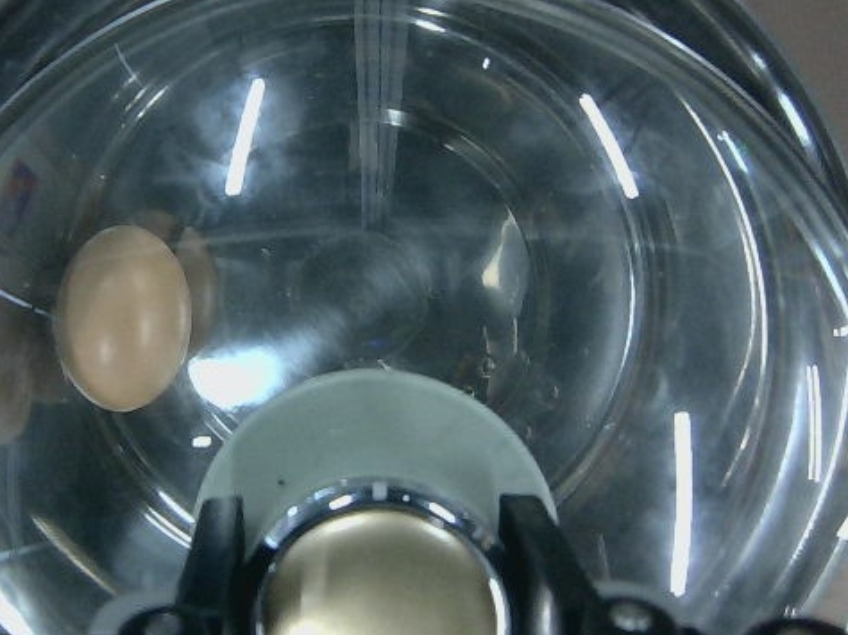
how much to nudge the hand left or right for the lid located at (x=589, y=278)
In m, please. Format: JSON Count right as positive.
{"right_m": 0.082}

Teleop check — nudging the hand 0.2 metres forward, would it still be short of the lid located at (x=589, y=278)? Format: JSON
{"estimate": false}

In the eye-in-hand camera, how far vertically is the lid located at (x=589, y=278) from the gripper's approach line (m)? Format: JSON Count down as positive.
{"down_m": -0.033}

